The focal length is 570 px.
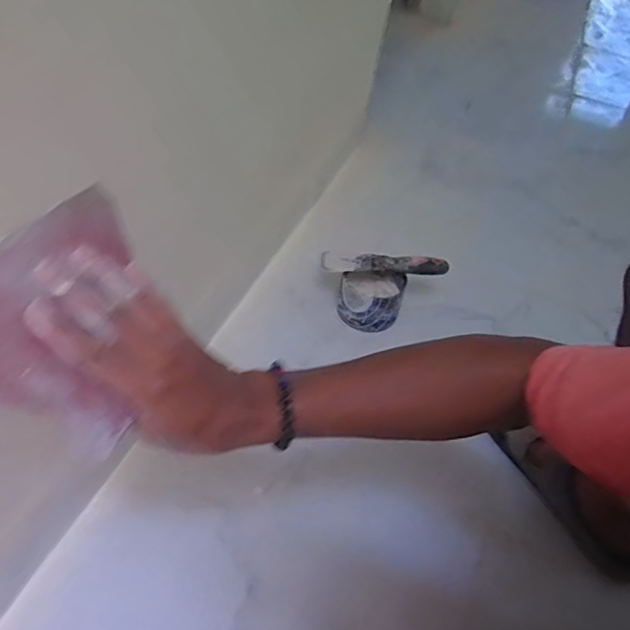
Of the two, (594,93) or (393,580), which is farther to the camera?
(594,93)

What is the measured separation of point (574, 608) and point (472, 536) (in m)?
0.131

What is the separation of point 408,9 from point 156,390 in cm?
177.3

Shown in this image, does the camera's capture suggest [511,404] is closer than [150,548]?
Yes

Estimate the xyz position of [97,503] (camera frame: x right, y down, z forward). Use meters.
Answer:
(-0.238, 0.206, 0.622)

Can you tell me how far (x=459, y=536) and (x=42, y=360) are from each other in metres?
0.560

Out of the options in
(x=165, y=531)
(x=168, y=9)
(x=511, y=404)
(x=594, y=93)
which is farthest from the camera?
(x=594, y=93)

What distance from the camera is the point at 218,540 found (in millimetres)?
654

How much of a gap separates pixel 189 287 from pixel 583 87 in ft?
4.725

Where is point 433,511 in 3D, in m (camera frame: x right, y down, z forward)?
(0.149, 0.246, 0.713)

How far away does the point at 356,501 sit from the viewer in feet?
2.318

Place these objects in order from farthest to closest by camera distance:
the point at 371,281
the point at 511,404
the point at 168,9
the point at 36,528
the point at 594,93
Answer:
the point at 594,93
the point at 371,281
the point at 168,9
the point at 36,528
the point at 511,404

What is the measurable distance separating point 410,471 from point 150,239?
497mm

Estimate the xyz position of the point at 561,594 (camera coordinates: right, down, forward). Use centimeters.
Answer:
(28.8, 32.6, 66.5)

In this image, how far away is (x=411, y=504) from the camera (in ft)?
2.343

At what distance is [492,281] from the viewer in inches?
43.68

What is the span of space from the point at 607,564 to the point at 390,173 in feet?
2.491

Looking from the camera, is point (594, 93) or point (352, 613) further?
point (594, 93)

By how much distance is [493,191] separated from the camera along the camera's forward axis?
1.276 metres

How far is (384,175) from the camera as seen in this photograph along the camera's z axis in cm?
113.6

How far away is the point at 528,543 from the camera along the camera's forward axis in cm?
70.3

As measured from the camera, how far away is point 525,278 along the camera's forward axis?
1.084 metres

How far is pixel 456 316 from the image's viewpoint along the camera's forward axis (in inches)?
36.64
